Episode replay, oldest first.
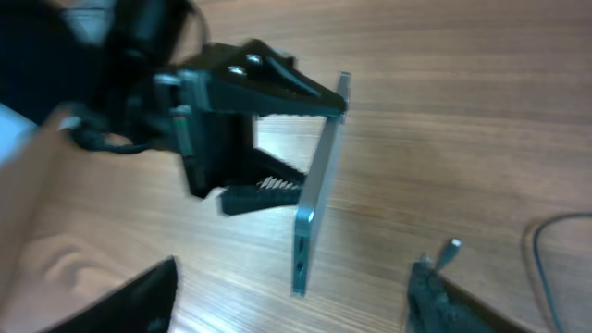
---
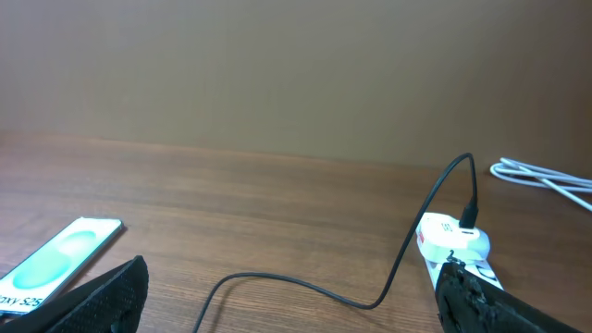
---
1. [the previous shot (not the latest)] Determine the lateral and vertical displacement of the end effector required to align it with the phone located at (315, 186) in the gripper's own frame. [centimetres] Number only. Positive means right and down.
[+0.9, -0.9]
